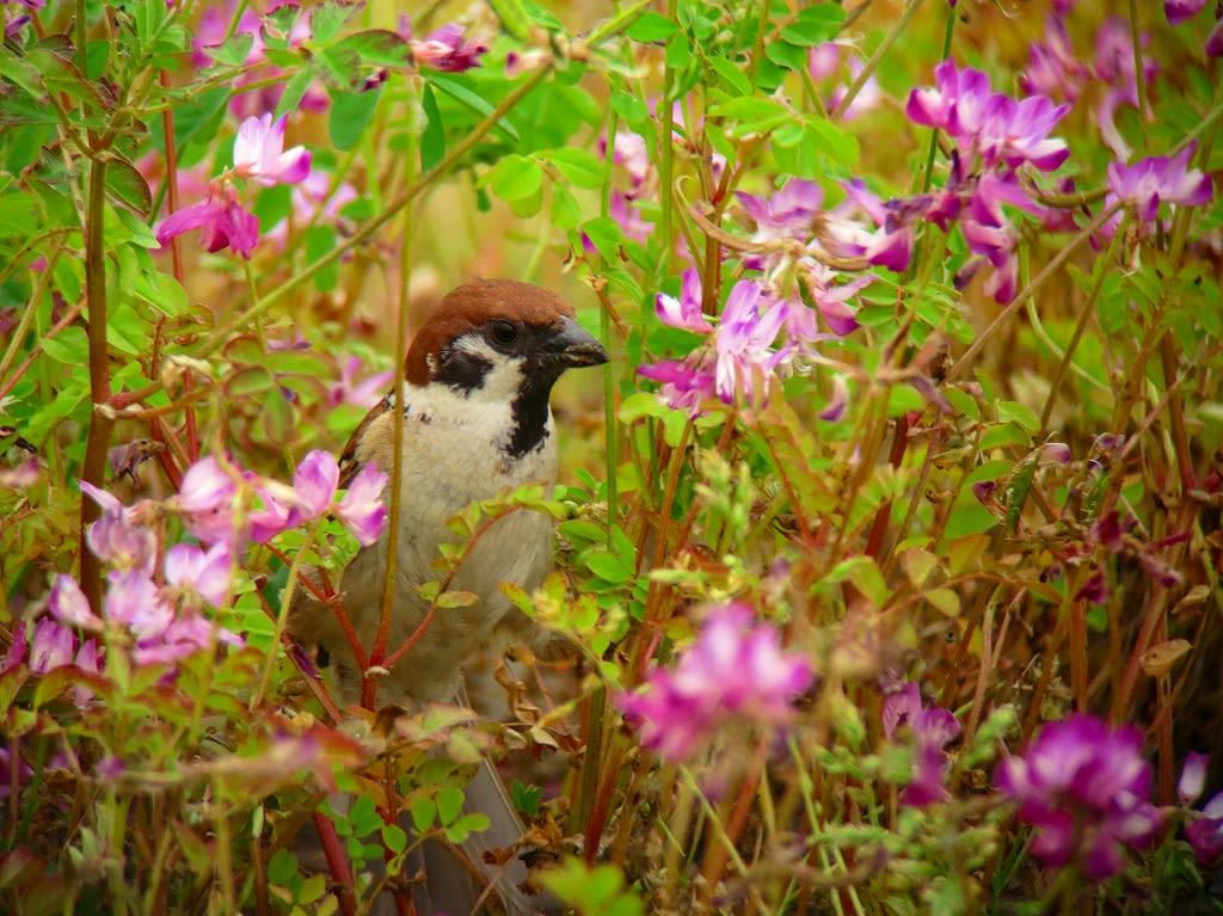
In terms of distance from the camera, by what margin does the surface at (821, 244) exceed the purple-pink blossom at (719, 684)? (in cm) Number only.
7.5

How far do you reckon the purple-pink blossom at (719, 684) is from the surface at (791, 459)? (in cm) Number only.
6.5

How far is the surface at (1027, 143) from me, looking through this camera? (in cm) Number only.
32.3

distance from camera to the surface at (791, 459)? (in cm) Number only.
32.6

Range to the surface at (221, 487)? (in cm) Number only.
30.9

